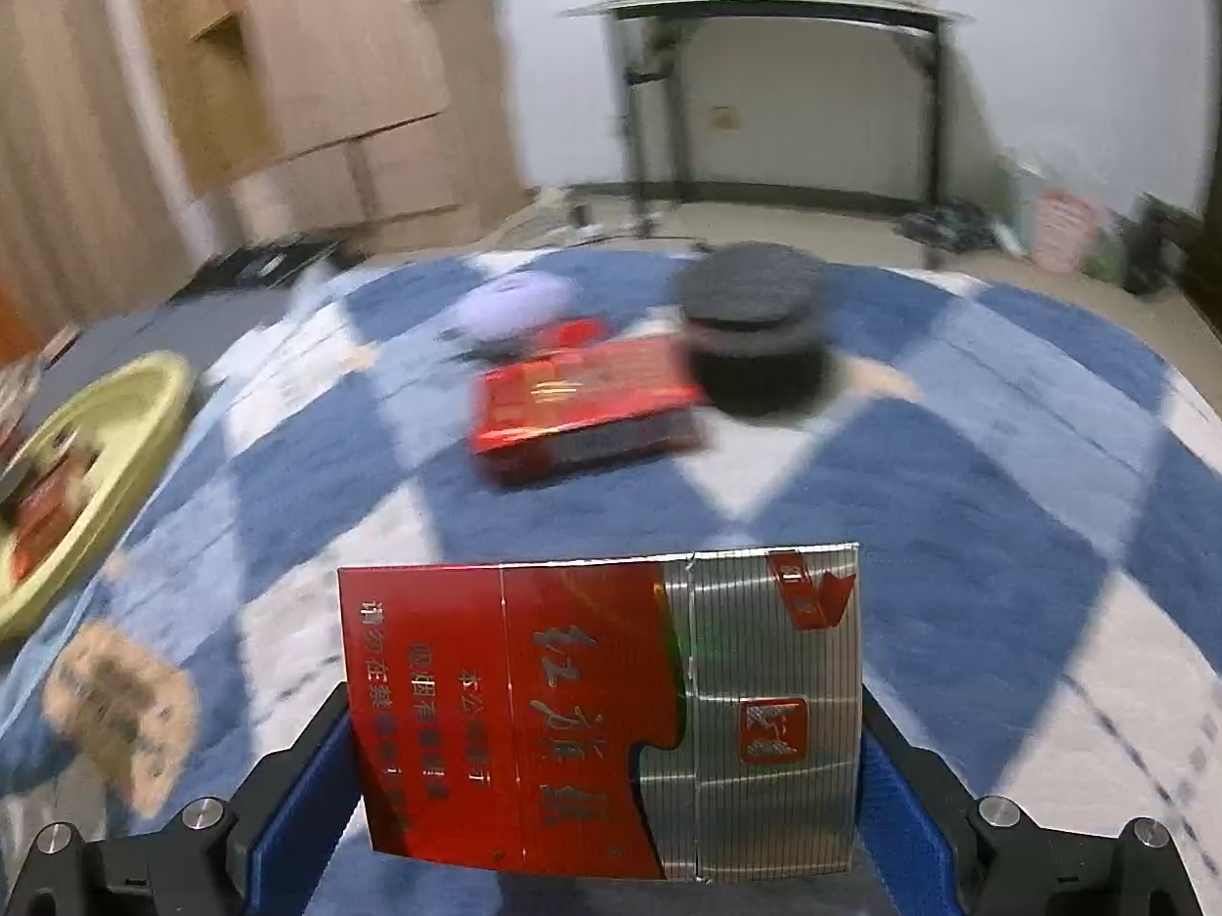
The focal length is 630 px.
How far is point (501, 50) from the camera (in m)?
1.764
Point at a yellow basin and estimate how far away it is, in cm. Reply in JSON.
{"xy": [132, 413], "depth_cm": 45.1}
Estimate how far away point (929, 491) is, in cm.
22.1
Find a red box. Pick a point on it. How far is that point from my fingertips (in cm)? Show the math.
Where the fingertips would meet: pixel (592, 688), depth ≈ 12.9 cm
Red box: pixel (572, 408), depth ≈ 25.2 cm
Ahead = object depth - fingertip depth = 25.2 - 12.9 = 12.3 cm
Right of the fingertips ≈ -0.7 cm
Down from the fingertips ≈ -8.1 cm
Straight-line distance = sqrt(ahead^2 + right^2 + down^2) = sqrt(12.3^2 + (-0.7)^2 + (-8.1)^2) = 14.7 cm
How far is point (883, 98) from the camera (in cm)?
152.3
